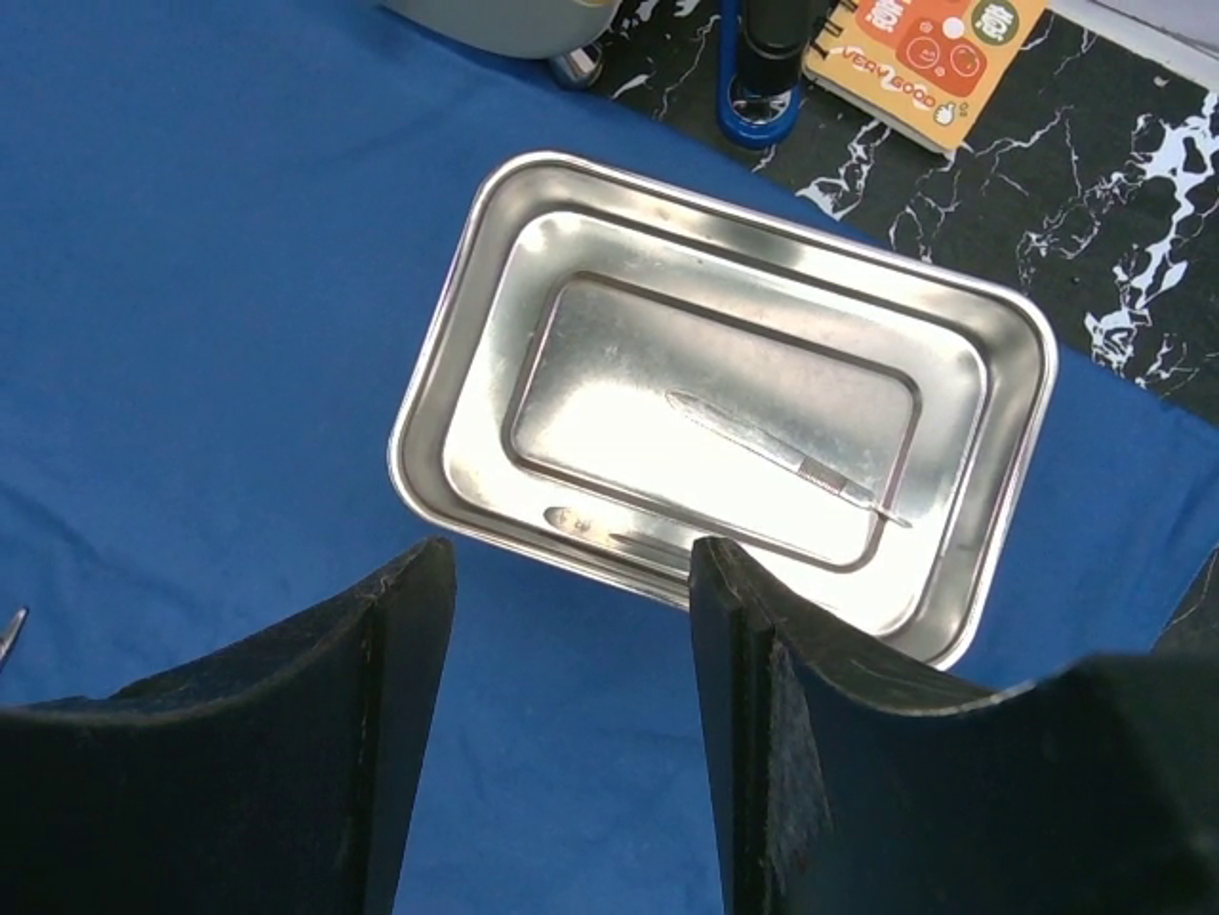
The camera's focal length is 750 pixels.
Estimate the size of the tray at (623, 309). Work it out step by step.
True span ≈ 23.7 cm
Opposite edges: (433, 321), (1014, 500)
Apparent span = sqrt((1014 - 433)^2 + (500 - 321)^2) = 608 px
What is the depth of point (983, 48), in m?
0.333
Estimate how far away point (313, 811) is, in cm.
7.3
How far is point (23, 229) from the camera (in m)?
0.360
